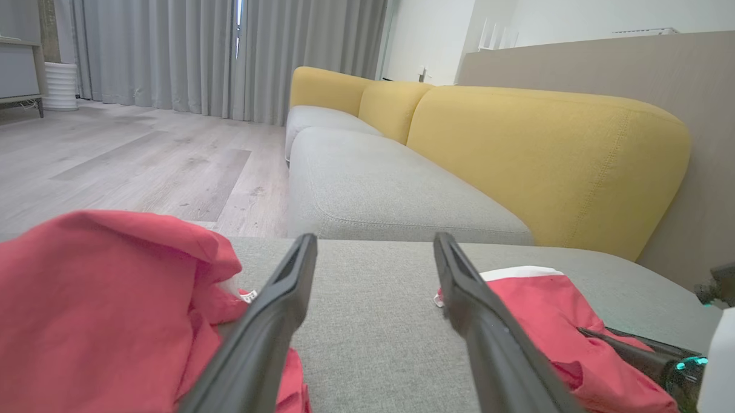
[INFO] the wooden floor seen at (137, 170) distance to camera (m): 1.46
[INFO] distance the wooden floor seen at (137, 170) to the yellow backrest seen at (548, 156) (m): 1.75
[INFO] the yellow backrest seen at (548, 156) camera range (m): 0.75
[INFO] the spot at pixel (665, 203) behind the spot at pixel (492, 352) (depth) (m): 0.63
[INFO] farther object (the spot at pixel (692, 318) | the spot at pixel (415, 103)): spot at pixel (415, 103)
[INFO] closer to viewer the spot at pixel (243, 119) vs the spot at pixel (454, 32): spot at pixel (454, 32)
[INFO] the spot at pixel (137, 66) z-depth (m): 2.86
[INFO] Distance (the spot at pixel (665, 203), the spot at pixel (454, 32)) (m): 1.56
